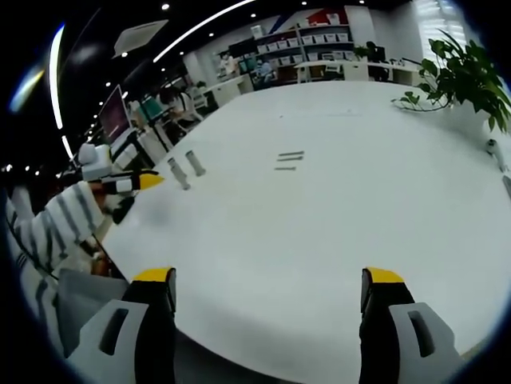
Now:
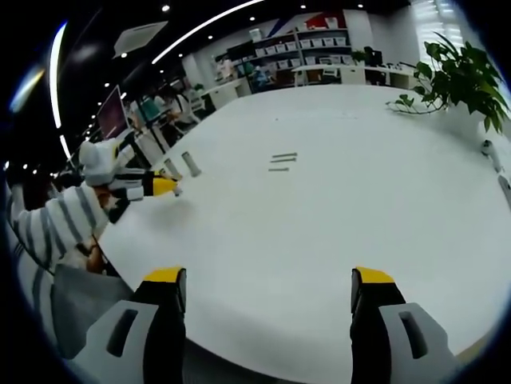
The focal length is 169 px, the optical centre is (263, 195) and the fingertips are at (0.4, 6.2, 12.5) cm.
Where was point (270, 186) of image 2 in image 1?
[276, 185]
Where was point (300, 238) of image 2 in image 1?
[308, 239]
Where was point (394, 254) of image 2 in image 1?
[400, 253]
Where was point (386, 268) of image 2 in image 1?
[394, 268]
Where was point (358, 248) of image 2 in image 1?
[363, 247]
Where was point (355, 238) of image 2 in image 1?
[362, 238]
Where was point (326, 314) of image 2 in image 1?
[334, 314]
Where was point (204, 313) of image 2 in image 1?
[206, 312]
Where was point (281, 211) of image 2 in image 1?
[288, 212]
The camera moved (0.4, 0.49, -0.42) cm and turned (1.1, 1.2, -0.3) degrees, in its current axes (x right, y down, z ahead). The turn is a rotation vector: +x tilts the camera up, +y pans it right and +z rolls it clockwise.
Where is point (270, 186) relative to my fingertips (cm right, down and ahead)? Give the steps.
In image 1: (276, 185)
Lens distortion: small
Corrected for the turn = (276, 185) rotated by (-1.1, -1.2, 0.3) degrees = (272, 188)
Parallax in x = 272 - 270 = 2 px, too small to triangulate
Depth ≈ 29.4 cm
Right of the camera = (x - centre x) × depth / focal length = (270 - 263) × 29.4 / 169 = 1.2 cm
Down from the camera = (y - centre y) × depth / focal length = (186 - 195) × 29.4 / 169 = -1.6 cm
From the fingertips = (right, down, depth) - fingertips = (1.2, -1.6, 29.4) - (0.4, 6.2, 12.5) = (0.8, -7.8, 16.9) cm
Between the fingers? no
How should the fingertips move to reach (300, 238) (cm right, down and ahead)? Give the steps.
In image 1: (308, 239)
Lens distortion: small
Corrected for the turn = (308, 239) rotated by (-1.1, -1.2, 0.3) degrees = (304, 242)
Parallax in x = 304 - 300 = 4 px, too small to triangulate
Depth ≈ 20.8 cm
Right of the camera ≈ 4.7 cm
Down from the camera ≈ 5.5 cm
From the fingertips = (right, down, depth) - fingertips = (4.7, 5.5, 20.8) - (0.4, 6.2, 12.5) = (4.3, -0.7, 8.3) cm
Between the fingers? no
